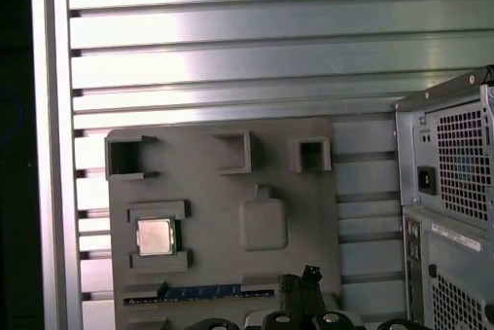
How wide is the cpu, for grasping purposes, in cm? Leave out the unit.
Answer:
3.5
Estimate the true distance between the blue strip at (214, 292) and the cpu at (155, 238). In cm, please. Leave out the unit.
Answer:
7.5
